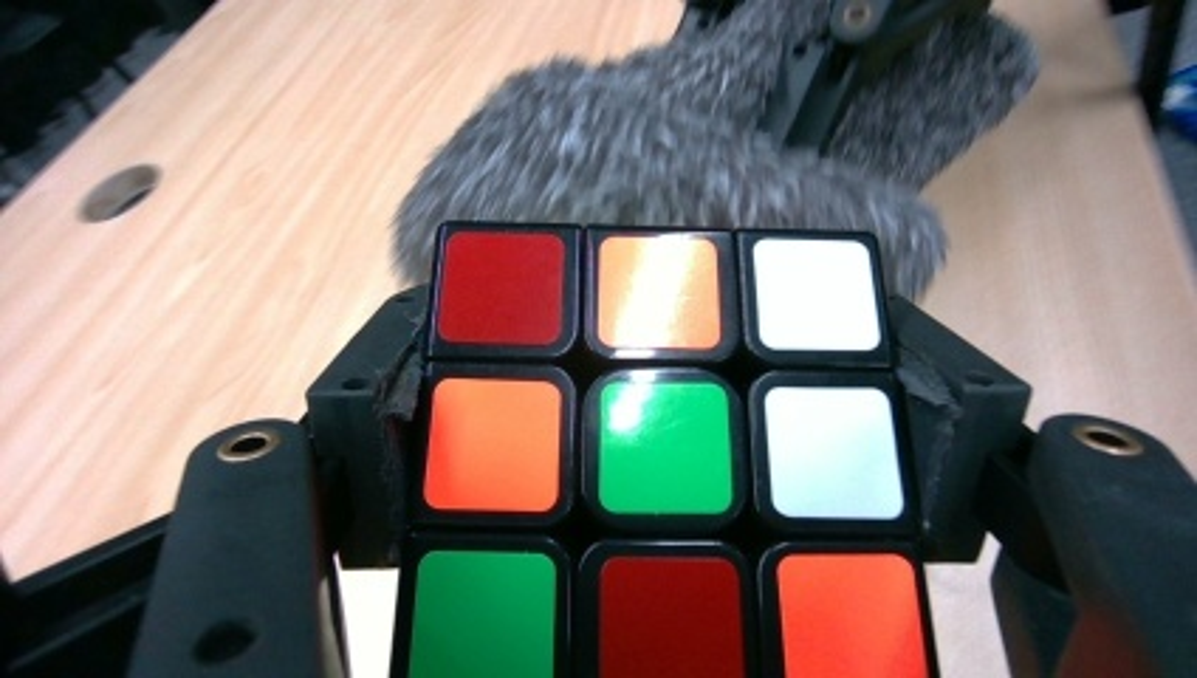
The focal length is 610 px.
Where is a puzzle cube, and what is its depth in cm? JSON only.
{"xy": [664, 453], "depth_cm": 7.2}
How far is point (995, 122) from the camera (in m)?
0.159
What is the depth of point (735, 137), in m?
0.119
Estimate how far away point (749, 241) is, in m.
0.083
